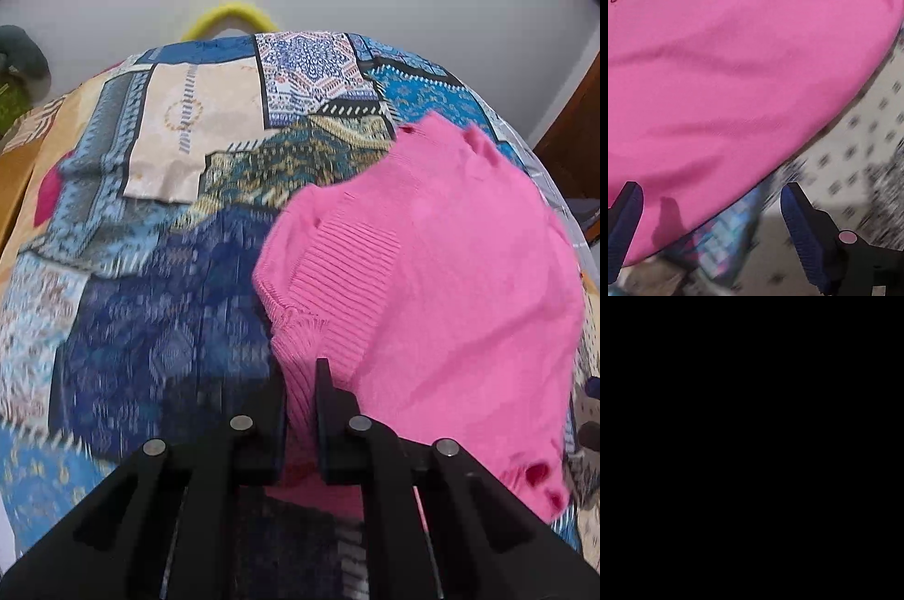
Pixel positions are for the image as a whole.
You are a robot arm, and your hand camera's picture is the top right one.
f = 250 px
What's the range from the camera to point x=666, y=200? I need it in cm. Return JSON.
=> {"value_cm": 13.5}
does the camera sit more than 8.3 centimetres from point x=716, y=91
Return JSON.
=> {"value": true}
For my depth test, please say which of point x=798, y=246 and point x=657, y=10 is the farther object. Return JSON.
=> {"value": "point x=657, y=10"}
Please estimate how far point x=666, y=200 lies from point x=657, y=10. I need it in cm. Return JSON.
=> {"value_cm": 14.9}
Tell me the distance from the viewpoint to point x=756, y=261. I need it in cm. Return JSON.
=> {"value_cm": 12.8}
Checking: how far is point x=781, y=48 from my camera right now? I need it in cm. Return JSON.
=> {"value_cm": 14.8}
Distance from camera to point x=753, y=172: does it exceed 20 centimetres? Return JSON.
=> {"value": false}
